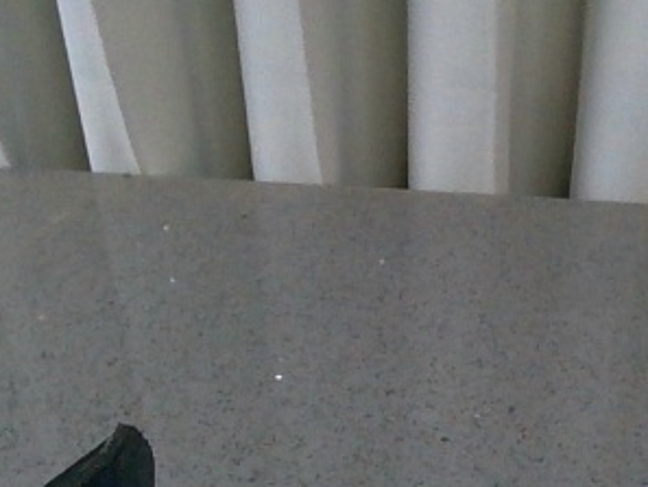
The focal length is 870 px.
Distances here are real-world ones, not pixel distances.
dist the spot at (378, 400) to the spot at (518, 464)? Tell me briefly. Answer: Best guess: 3.4in.
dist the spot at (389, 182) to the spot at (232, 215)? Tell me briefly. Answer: Best guess: 5.5in.
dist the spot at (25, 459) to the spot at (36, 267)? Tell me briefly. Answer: Best guess: 8.0in.
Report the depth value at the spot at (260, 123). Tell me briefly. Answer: 27.9in.
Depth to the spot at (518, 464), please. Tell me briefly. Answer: Depth: 16.8in.
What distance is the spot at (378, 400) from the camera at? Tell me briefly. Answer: 18.8in, roughly.
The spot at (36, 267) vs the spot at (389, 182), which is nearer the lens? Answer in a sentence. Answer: The nearer one is the spot at (36, 267).
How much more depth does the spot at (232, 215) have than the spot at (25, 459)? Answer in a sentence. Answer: The gap is 9.2in.
